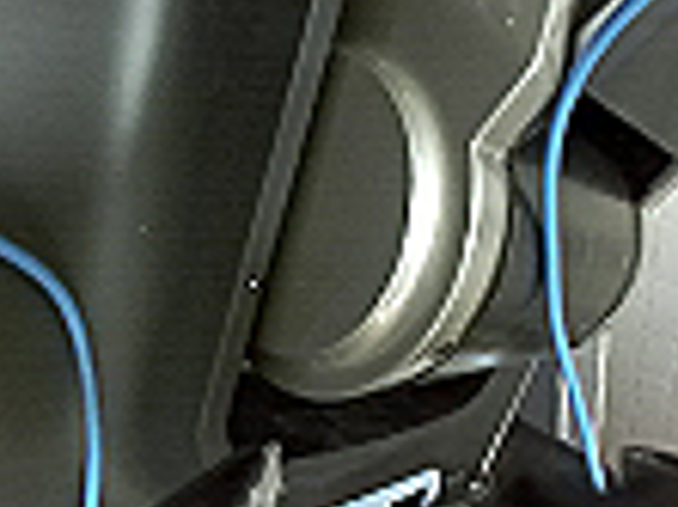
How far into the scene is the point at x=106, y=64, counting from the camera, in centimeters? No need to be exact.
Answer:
16 centimeters
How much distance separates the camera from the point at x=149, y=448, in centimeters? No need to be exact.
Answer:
19 centimeters
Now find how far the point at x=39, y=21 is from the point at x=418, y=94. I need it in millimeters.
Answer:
105 millimeters
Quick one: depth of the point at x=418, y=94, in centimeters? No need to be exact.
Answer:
15 centimeters
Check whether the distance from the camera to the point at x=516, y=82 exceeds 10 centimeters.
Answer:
yes
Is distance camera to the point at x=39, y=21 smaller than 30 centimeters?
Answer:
yes
